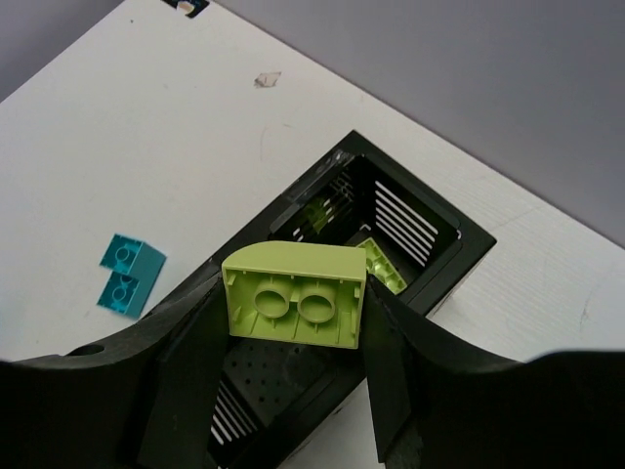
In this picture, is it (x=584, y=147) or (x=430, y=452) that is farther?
(x=584, y=147)

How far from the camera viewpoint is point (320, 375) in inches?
7.36

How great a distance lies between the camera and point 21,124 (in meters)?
0.465

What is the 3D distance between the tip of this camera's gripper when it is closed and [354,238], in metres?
0.175

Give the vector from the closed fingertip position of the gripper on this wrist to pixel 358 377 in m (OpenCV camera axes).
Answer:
(0.029, 0.050, 0.035)

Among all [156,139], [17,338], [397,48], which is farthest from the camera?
[156,139]

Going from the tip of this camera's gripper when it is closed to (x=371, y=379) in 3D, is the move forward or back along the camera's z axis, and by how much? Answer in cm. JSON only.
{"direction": "back", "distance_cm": 2.7}

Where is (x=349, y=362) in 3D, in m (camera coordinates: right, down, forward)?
(0.018, 0.060, 0.186)

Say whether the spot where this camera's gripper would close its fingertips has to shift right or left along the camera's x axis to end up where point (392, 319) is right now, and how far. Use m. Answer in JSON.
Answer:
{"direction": "right", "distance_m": 0.027}

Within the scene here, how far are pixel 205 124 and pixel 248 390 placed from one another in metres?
0.283

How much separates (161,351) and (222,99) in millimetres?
402

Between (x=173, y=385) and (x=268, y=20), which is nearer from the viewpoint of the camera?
(x=173, y=385)

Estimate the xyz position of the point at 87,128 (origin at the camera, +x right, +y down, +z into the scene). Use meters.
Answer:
(-0.266, -0.132, 0.446)

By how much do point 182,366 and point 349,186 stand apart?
179 millimetres

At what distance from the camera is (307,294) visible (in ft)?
0.426

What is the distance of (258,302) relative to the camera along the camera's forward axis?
0.137 meters

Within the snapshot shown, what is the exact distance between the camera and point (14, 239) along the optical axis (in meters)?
0.404

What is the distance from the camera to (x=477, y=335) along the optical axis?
0.304m

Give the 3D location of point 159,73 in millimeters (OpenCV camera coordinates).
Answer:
(-186, -202, 460)

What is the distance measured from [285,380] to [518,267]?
0.695 ft

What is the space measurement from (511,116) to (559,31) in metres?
0.078

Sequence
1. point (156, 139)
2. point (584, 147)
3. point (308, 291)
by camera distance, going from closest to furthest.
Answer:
point (308, 291), point (584, 147), point (156, 139)

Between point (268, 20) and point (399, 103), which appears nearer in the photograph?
point (399, 103)

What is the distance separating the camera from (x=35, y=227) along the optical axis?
0.406 metres

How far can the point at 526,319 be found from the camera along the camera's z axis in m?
0.303

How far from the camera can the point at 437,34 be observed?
11.36 inches

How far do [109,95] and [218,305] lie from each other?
44.4 cm
